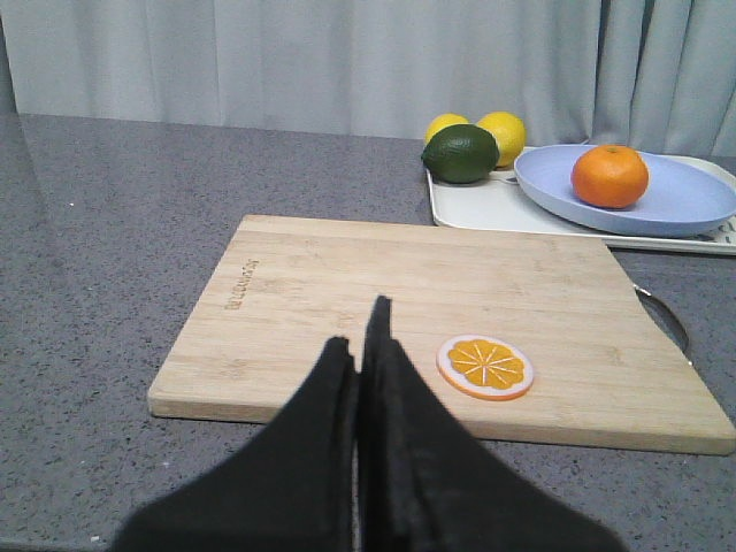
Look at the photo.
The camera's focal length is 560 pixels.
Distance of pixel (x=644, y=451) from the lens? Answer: 322mm
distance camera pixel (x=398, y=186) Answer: 651mm
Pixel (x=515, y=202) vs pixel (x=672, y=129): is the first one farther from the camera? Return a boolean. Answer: false
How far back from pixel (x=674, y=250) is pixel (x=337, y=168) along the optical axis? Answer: 160mm
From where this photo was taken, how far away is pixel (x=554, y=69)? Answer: 768mm
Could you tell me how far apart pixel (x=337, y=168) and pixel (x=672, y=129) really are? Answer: 485mm
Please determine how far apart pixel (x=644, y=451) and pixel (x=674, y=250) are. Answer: 274mm
